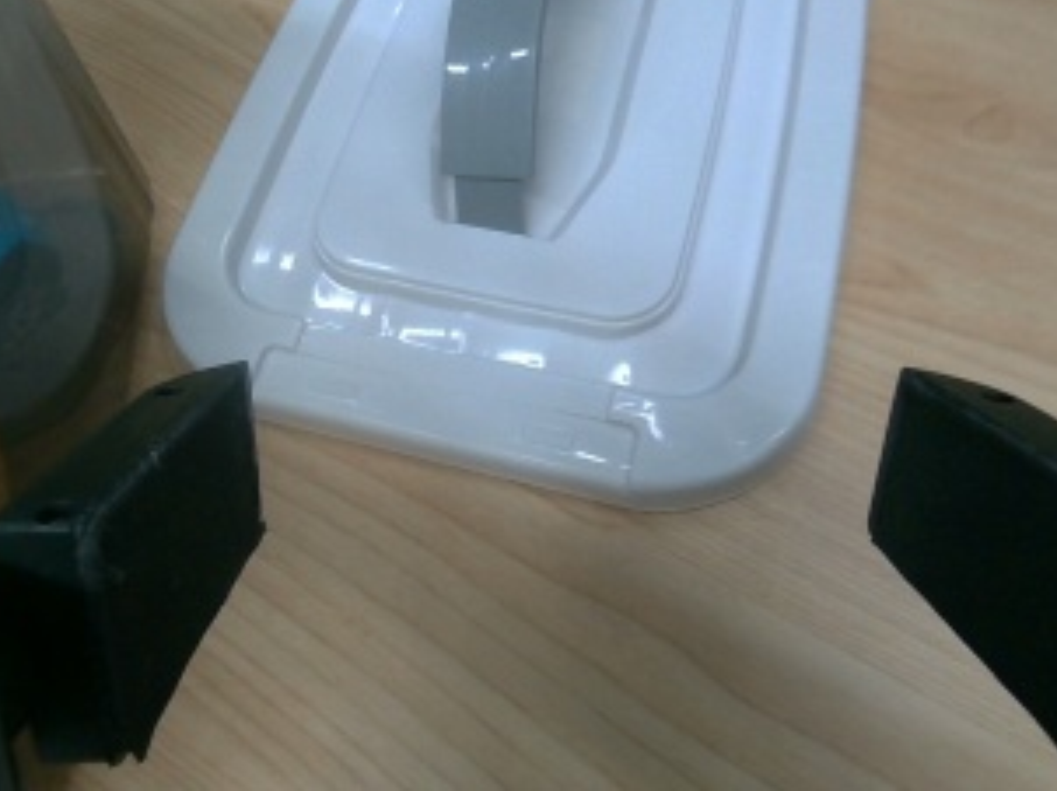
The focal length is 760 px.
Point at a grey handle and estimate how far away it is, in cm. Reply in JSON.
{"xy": [491, 54], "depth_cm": 18.3}
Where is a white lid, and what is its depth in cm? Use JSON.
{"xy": [586, 358], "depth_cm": 18.3}
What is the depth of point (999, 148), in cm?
20.7
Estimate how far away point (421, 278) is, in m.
0.196
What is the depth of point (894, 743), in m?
0.151
